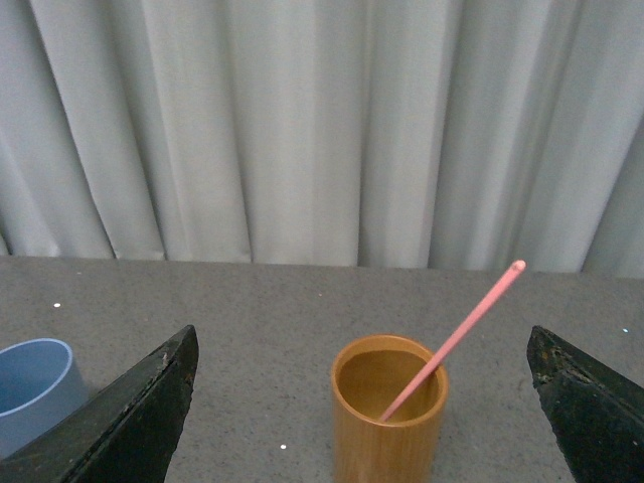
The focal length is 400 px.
Q1. From the wrist camera, does the pink chopstick show up left or right of the gripper? Return JSON.
A1. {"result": "right"}

Q2. State the gripper-frame displacement from the fingertips to the blue cup. (Unit: meters) Return JSON. Use signs: + is right and down and forward.
A2. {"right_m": -0.269, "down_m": 0.205, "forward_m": 0.173}

Q3. Along the line the hand is pointing, how far ahead of the fingertips does the pink chopstick lie? (Unit: meters) Return JSON.
A3. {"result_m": 0.131}

